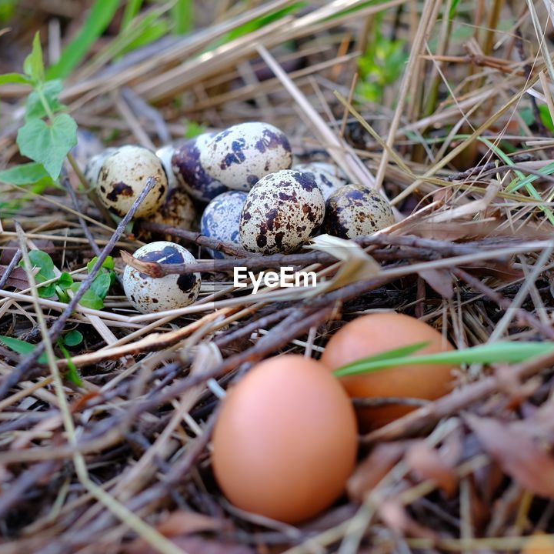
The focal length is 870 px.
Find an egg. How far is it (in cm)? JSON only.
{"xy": [284, 440], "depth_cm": 25.3}
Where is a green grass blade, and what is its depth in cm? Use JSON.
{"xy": [532, 350], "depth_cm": 26.4}
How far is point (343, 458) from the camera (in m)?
0.257
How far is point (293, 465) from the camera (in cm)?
25.0
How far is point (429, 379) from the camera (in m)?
0.286
